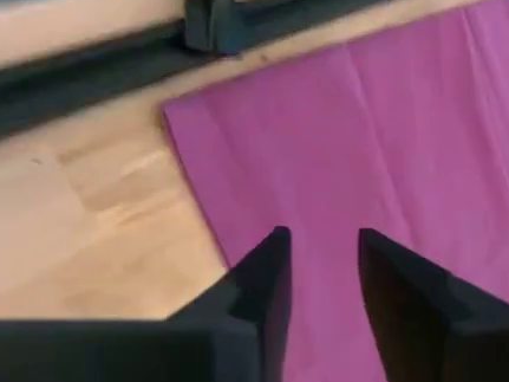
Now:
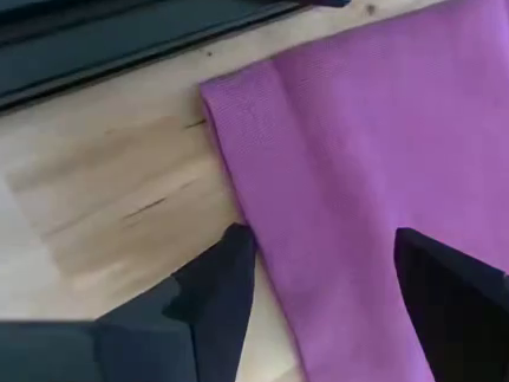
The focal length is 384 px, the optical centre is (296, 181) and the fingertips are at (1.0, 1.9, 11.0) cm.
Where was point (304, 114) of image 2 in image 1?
[225, 125]
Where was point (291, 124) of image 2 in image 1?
[216, 129]
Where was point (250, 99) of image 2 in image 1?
[192, 116]
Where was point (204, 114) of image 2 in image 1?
[164, 122]
